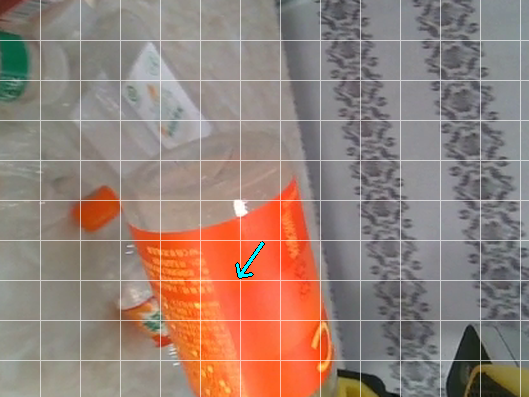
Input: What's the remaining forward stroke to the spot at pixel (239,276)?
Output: Along the tool axis, the spot at pixel (239,276) sits beyond the tool tip by 57 mm.
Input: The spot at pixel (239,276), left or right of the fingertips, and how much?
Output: With respect to the gripper tips, the lateral displacement of the spot at pixel (239,276) is 7 mm to the right.
